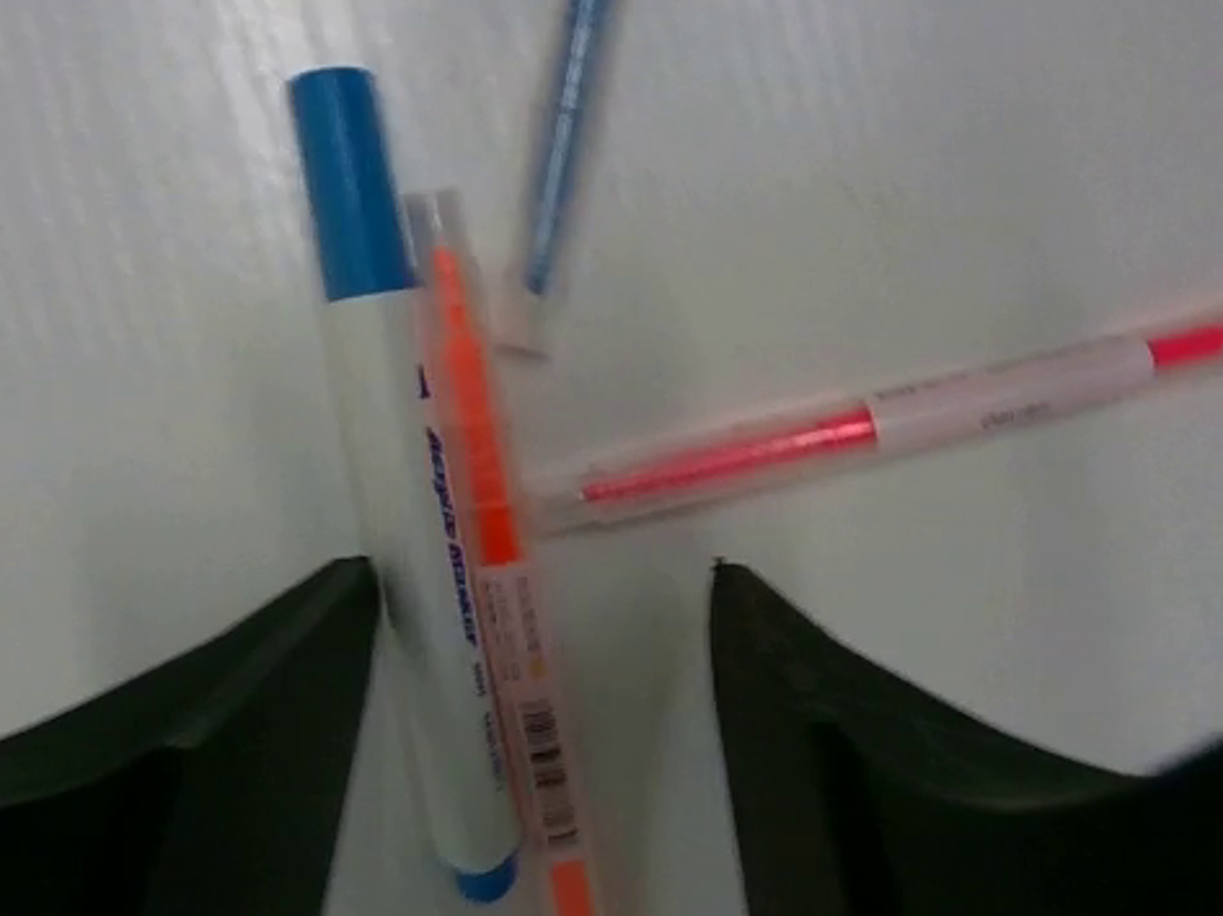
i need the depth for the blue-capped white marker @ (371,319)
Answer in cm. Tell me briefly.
Looks like 13.6 centimeters.

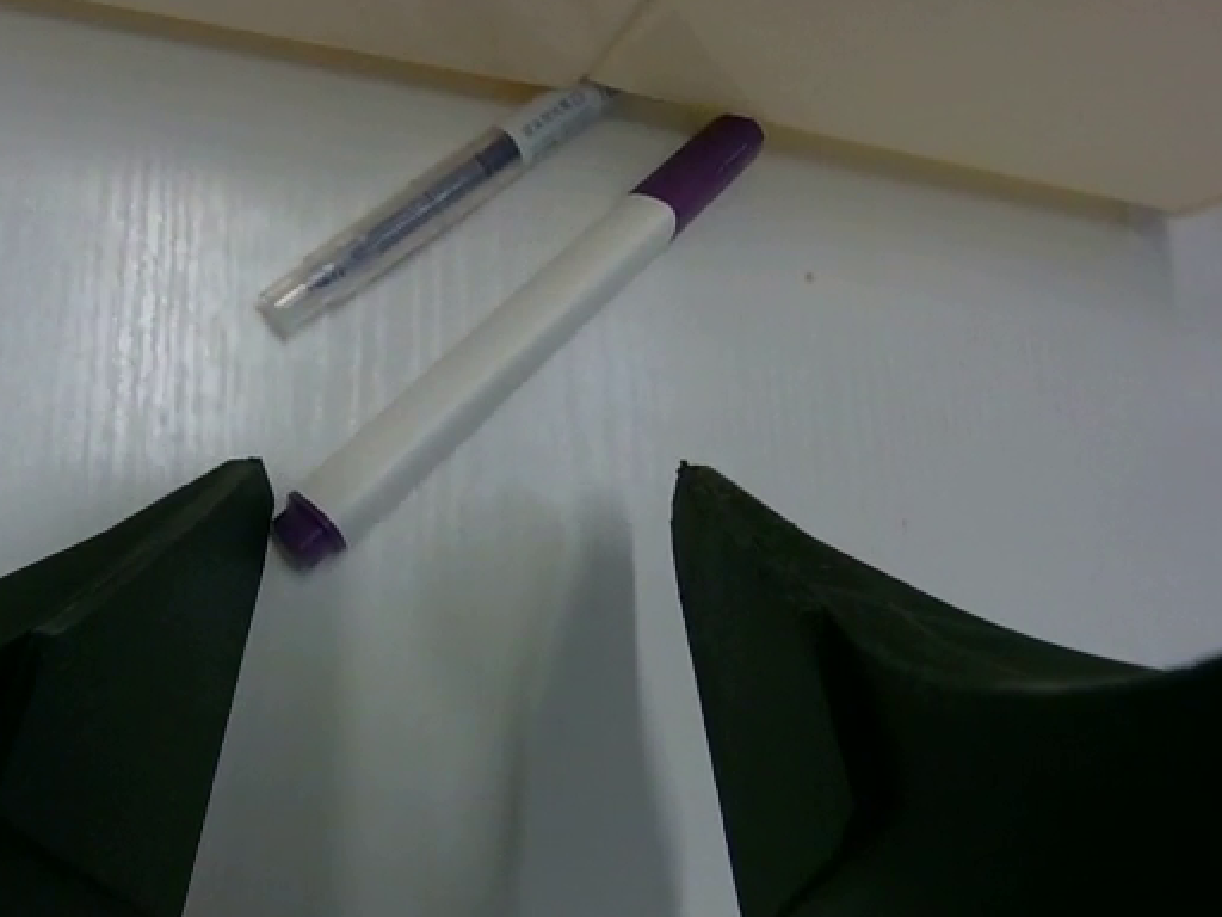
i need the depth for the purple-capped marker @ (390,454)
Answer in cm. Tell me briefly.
Looks like 16.0 centimeters.

